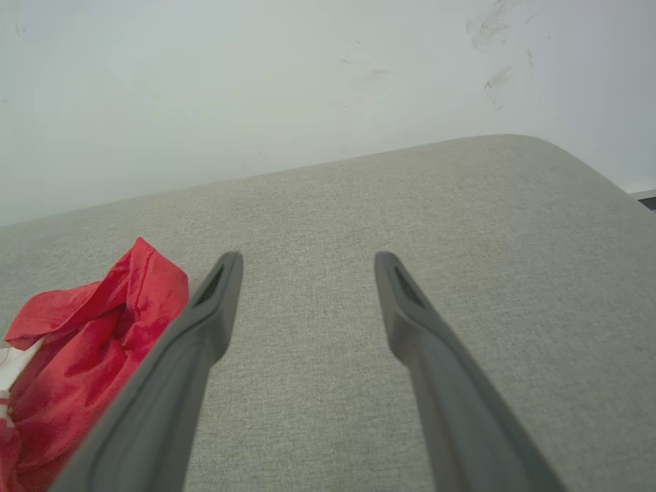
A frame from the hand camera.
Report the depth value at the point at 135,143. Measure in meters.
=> 0.597 m.
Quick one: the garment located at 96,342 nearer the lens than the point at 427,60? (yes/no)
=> Yes.
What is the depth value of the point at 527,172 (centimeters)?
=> 38.9 cm.
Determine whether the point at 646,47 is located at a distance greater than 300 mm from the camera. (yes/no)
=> Yes.
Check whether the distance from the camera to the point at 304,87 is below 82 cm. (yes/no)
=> Yes.
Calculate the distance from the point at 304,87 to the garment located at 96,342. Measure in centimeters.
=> 49.4 cm.
